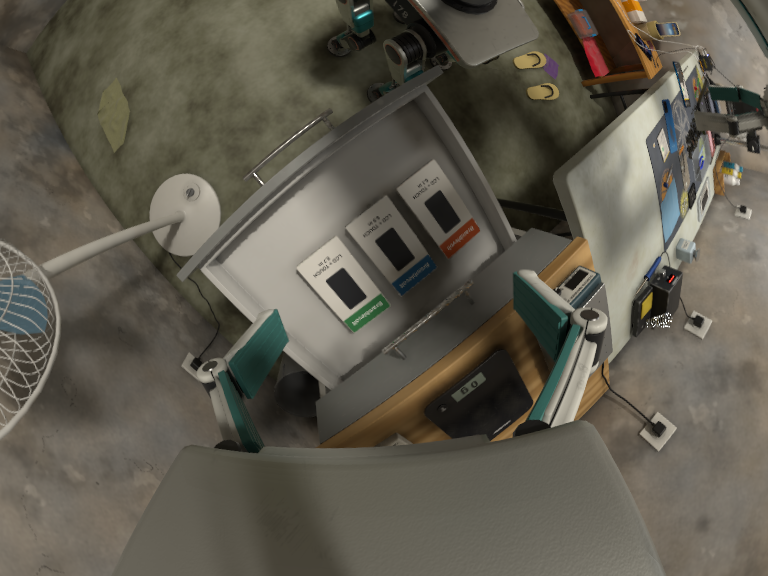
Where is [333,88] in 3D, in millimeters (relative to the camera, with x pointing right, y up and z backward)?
(-190, 749, -906)

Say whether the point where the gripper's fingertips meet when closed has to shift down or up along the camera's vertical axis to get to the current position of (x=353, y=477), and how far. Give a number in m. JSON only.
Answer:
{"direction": "down", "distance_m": 0.022}

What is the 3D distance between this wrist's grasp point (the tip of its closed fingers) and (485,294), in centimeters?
38.2

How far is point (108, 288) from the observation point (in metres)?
0.646

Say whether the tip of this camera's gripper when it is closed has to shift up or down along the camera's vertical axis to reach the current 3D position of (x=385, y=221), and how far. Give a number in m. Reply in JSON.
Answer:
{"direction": "up", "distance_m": 0.140}

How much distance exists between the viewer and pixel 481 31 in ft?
1.518

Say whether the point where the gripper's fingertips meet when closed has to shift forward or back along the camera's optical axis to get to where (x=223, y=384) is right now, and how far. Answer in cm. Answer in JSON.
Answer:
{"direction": "back", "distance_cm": 6.5}

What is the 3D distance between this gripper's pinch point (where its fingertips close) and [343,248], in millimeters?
396

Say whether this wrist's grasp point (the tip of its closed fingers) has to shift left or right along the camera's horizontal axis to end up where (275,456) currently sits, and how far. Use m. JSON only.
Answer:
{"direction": "left", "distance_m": 0.029}

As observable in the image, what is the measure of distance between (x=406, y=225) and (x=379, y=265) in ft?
0.315

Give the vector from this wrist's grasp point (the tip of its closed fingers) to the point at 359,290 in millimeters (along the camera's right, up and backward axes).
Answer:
(-56, 7, -415)

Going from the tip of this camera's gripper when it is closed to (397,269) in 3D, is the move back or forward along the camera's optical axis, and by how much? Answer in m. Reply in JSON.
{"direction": "forward", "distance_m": 0.420}

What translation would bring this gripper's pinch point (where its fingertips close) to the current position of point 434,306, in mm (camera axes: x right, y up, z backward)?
(112, -31, -504)

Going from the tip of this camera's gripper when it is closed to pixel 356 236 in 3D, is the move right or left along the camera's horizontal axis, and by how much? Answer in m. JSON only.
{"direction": "left", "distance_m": 0.058}

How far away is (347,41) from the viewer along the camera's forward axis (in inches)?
26.62

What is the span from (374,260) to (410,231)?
9.2 cm

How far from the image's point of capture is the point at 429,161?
1.752 ft

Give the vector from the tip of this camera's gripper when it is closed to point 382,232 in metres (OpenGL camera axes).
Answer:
(-0.009, 0.120, -0.385)

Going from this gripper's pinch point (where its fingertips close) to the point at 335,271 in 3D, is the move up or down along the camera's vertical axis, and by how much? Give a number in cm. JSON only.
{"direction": "up", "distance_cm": 4.4}

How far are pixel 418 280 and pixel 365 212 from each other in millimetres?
183
